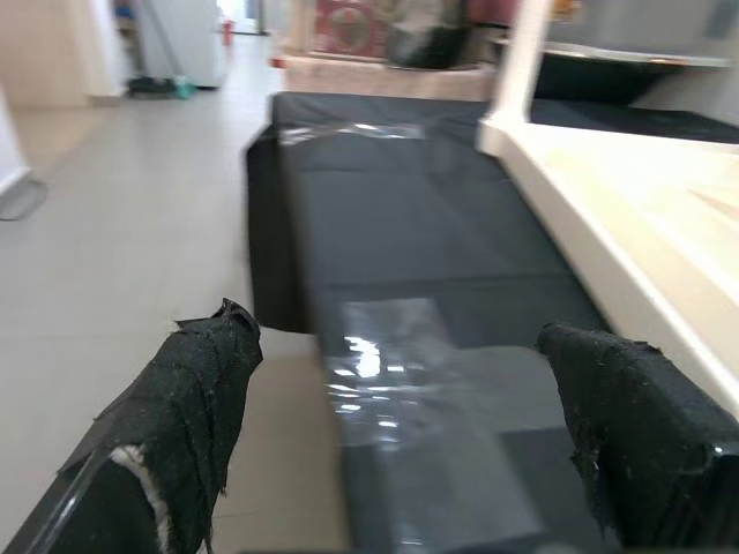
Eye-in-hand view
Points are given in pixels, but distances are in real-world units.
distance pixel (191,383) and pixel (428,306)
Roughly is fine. 21 cm or so.
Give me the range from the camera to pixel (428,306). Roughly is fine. The camera is 27 cm from pixel (428,306).
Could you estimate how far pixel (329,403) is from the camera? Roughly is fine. It's 21 cm away.
